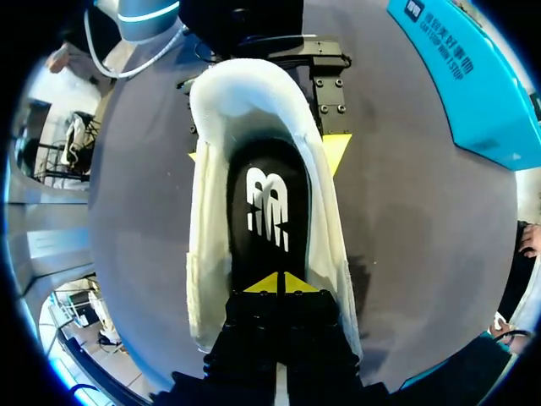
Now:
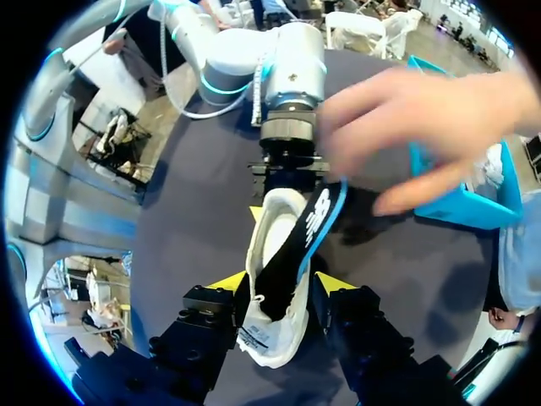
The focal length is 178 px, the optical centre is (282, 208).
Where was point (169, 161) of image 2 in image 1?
[104, 139]
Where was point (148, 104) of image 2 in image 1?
[104, 99]
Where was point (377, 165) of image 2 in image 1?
[391, 74]
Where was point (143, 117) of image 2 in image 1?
[101, 114]
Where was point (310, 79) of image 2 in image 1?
out of view
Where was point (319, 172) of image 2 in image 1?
[318, 59]
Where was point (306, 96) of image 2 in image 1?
out of view
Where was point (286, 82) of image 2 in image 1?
out of view
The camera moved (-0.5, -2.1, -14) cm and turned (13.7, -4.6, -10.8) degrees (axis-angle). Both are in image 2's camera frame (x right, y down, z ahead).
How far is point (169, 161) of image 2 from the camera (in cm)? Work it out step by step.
In image 1: (104, 139)
Lens distortion: too large to triangulate
Depth by eye ≈ 39.7 cm
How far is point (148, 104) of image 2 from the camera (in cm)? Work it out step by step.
In image 1: (104, 99)
Lens distortion: too large to triangulate
Depth by eye ≈ 188.2 cm
